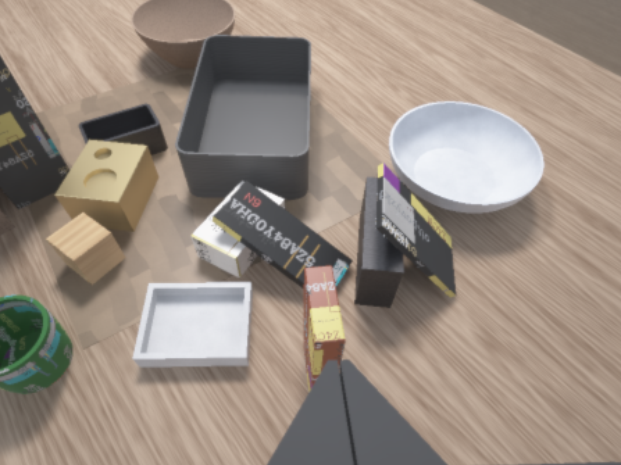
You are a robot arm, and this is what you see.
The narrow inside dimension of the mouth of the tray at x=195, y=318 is 6 centimetres.
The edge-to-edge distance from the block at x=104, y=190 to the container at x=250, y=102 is 3 centimetres.
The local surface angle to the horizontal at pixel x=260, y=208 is 22°.
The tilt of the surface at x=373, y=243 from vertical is 90°.
